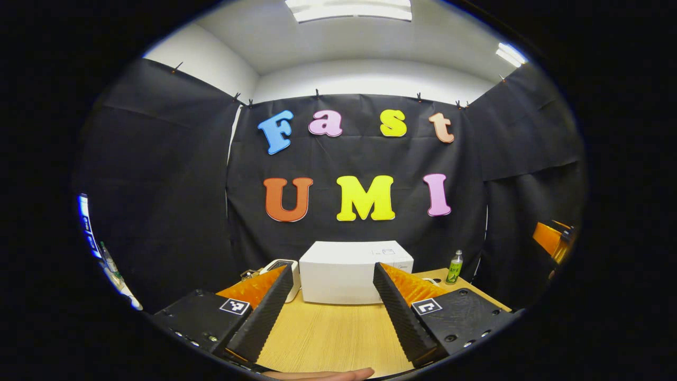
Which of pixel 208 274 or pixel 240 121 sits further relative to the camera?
pixel 240 121

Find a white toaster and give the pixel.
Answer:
(295, 286)

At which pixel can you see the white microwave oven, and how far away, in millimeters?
(344, 272), 519 millimeters

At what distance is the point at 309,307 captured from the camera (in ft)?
1.72

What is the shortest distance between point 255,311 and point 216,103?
1346 millimetres

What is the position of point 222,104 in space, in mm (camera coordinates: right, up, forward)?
(-836, 734, 855)

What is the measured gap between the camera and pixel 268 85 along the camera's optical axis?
67.15 inches

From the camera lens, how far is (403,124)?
1.02m

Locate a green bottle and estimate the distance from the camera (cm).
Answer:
(454, 267), 57.1 cm

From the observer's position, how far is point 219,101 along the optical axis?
815mm

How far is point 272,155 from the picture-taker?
1.04m

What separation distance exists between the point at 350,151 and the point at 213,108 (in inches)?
40.76

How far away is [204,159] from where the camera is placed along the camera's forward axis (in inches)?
31.24

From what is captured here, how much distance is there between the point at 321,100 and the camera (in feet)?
3.53

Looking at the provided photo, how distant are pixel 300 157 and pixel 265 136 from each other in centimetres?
33.5

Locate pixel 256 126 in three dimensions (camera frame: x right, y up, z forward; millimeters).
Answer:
(-603, 565, 1061)

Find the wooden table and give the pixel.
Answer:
(328, 333)

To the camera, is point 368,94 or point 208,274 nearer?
point 208,274

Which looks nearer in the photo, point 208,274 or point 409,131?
point 208,274

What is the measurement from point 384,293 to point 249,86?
259.5cm

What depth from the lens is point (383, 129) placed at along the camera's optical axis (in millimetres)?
1034
